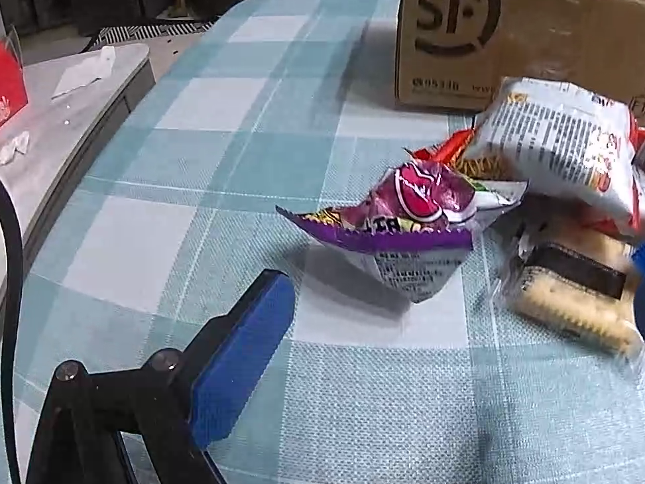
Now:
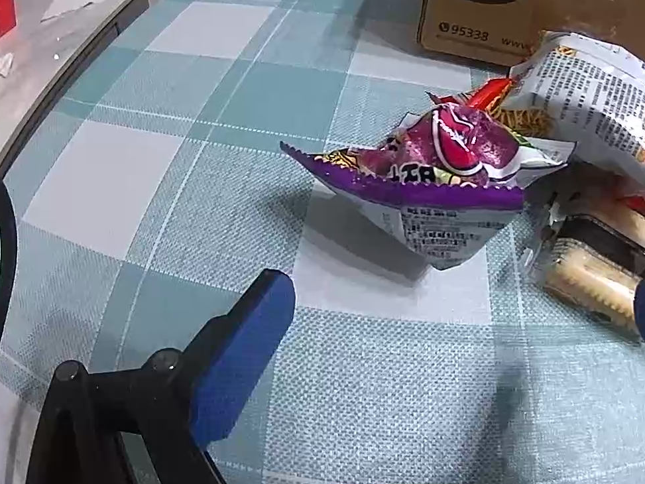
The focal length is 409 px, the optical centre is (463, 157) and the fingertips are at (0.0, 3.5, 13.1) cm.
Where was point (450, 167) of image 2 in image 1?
[413, 216]
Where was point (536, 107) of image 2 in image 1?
[493, 153]
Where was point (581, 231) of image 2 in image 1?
[546, 258]
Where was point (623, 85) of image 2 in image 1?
[572, 121]
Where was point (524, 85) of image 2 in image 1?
[481, 135]
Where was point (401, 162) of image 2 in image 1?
[372, 215]
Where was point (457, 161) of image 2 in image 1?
[418, 210]
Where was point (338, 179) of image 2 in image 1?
[323, 234]
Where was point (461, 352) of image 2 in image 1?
[442, 372]
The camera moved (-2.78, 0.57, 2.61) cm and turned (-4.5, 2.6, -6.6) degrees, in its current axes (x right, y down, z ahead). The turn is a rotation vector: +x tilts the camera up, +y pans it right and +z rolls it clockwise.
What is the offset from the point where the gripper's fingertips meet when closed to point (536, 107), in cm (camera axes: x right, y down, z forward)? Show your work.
In image 1: (493, 153)
Lens distortion: small
Corrected for the turn = (493, 153) rotated by (4.5, -2.6, 6.6) degrees = (477, 123)
Shift in x = 477 - 536 = -59 px
Pixels from centre = 477 - 463 = 14 px
Depth = (focal length * move right - pixels from centre * move ahead) / shift = (409 * (-2.78) - 14 * 2.61) / (-59) = (-1137.02 - 36.54) / (-59) = -1173.56 / (-59) = 19.9 cm
Right of the camera = (x - centre x) * depth / focal length = (536 - 463) * 19.9 / 409 = 3.6 cm
Down from the camera = (y - centre y) * depth / focal length = (107 - 157) * 19.9 / 409 = -2.4 cm
From the fingertips = (right, down, depth) - fingertips = (3.6, -2.4, 19.9) - (0.0, 3.5, 13.1) = (3.6, -5.9, 6.8) cm
Between the fingers? no
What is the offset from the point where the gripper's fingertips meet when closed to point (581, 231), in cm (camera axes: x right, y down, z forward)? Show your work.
In image 1: (546, 258)
Lens distortion: small
Corrected for the turn = (546, 258) rotated by (4.5, -2.6, 6.6) degrees = (516, 231)
Shift in x = 516 - 581 = -65 px
Pixels from centre = 516 - 463 = 53 px
Depth = (focal length * move right - pixels from centre * move ahead) / shift = (409 * (-2.78) - 53 * 2.61) / (-65) = (-1137.02 - 138.33) / (-65) = -1275.35 / (-65) = 19.6 cm
Right of the camera ~ 5.9 cm
Down from the camera ~ 3.7 cm
From the fingertips = (right, down, depth) - fingertips = (5.9, 3.7, 19.6) - (0.0, 3.5, 13.1) = (5.9, 0.2, 6.5) cm
Between the fingers? no
